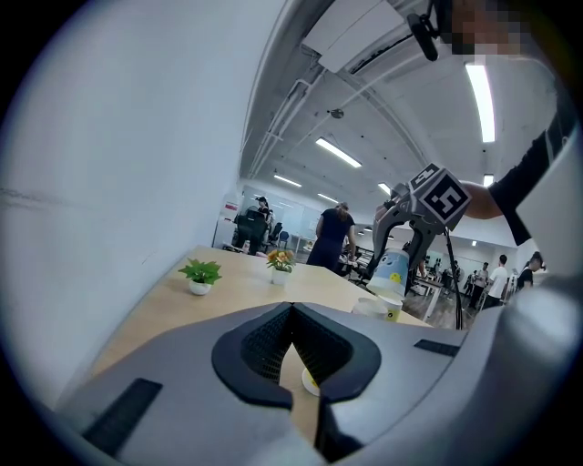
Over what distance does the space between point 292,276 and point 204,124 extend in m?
0.850

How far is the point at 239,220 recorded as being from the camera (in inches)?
83.94

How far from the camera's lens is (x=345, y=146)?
3.372m

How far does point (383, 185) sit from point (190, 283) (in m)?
4.414

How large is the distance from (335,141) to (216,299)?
4259 mm

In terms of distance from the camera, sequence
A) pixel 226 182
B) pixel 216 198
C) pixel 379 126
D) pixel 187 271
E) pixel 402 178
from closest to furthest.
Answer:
1. pixel 187 271
2. pixel 216 198
3. pixel 226 182
4. pixel 379 126
5. pixel 402 178

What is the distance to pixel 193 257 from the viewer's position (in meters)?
0.576

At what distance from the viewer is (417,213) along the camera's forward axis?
6.70 inches

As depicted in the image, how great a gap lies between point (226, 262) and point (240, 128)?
1671mm

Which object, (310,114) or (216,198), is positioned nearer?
(216,198)

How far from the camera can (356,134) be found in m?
2.748

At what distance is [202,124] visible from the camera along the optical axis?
0.407 meters

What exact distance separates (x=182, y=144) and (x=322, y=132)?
148.97 inches

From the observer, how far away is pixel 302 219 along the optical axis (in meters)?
5.523

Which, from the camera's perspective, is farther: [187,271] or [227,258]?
[227,258]

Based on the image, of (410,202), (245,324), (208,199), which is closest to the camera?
(245,324)

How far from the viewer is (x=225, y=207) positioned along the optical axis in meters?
2.061

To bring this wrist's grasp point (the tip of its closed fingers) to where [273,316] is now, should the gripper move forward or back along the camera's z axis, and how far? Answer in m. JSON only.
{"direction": "back", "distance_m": 0.028}

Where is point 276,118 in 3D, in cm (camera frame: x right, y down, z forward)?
(-26.1, -203.3, 198.9)

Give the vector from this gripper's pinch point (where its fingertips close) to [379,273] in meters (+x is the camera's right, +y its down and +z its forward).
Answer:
(0.147, 0.016, 0.103)

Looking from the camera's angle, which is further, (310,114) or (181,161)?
(310,114)

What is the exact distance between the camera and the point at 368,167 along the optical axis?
12.803 feet

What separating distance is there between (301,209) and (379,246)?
537.8 cm

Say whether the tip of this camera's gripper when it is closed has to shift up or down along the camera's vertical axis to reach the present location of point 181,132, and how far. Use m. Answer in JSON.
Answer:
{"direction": "up", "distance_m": 0.364}

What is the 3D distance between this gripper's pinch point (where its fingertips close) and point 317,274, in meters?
0.848

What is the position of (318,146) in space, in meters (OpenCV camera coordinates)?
(0.815, -2.636, 3.700)

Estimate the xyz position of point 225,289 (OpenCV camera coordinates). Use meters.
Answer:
(-0.218, 0.186, 0.411)
